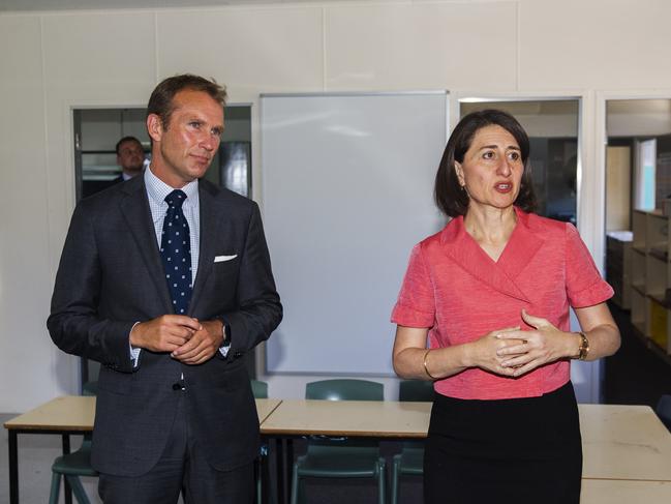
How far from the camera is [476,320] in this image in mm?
2008

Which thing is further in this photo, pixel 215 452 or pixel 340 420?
pixel 340 420

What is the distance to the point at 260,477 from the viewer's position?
3797 millimetres

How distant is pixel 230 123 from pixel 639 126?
4641 mm

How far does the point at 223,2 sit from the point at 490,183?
455 centimetres

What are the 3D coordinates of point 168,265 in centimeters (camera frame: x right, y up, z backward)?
(-49, -4, -231)

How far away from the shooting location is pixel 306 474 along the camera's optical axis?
12.9 feet

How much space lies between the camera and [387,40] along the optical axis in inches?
238

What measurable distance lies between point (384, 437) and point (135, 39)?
417 cm

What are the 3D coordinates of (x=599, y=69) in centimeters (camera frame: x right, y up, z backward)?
(198, 136, -590)

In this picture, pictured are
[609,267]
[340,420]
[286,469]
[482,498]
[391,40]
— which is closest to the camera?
[482,498]

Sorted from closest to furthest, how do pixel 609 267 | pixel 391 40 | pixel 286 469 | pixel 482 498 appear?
pixel 482 498, pixel 286 469, pixel 391 40, pixel 609 267

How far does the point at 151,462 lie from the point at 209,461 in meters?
0.16

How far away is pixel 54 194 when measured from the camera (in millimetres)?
6559

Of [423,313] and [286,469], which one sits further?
[286,469]

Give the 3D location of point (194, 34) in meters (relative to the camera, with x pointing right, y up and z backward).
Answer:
(-1.11, 1.72, -6.22)

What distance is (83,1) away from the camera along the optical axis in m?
6.04

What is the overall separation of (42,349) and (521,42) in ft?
15.1

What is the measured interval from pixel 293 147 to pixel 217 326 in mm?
3956

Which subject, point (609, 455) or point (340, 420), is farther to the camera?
point (340, 420)

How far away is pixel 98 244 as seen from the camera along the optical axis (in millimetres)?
2264

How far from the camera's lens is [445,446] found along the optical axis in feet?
6.64

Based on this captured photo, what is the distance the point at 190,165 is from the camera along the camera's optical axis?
7.68 ft
